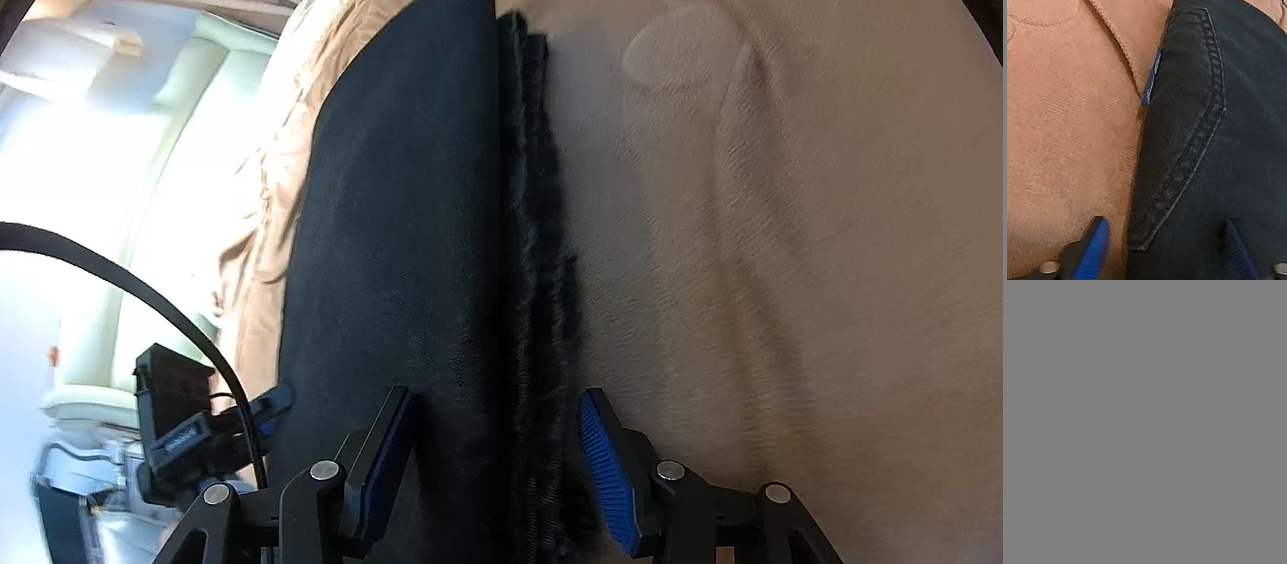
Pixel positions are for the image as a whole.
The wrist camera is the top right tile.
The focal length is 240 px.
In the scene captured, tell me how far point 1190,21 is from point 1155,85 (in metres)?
0.055

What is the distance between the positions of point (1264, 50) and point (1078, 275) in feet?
0.607

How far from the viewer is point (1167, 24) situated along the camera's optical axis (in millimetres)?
156

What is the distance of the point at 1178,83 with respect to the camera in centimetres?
12.8

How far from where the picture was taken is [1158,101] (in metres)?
0.128

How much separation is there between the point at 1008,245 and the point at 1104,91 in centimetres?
9.0

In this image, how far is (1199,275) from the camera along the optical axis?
0.315 ft

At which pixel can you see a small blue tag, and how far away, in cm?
[1151, 77], 14.1 cm

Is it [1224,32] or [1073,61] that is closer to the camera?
[1073,61]

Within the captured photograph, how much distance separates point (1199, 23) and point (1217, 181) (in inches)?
4.07

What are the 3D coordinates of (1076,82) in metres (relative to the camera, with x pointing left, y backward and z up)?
(0.037, -0.118, 0.030)

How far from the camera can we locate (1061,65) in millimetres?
116

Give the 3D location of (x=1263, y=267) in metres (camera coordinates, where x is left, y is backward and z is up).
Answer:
(-0.041, -0.068, -0.045)

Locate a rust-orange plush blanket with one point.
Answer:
(1008, 84)

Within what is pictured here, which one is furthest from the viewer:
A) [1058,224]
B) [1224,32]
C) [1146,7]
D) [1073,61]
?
[1146,7]

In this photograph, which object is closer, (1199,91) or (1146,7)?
(1199,91)

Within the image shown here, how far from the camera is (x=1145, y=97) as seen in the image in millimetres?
137

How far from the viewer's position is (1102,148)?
0.386 ft

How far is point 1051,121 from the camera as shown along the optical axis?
0.105 m
